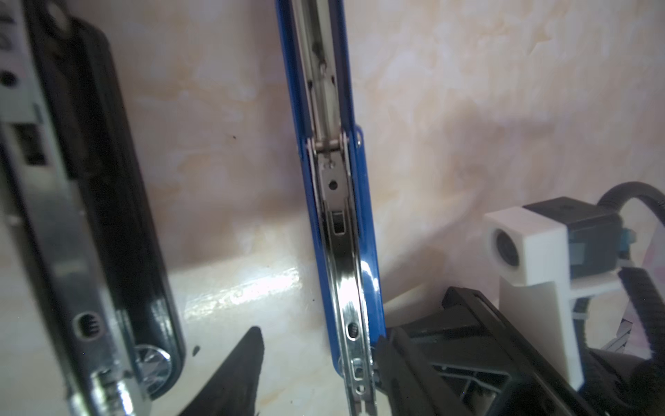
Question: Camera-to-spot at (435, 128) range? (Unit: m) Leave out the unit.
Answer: 0.151

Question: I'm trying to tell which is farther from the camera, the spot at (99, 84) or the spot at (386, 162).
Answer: spot at (386, 162)

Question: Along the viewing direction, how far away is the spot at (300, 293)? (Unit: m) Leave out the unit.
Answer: 0.142

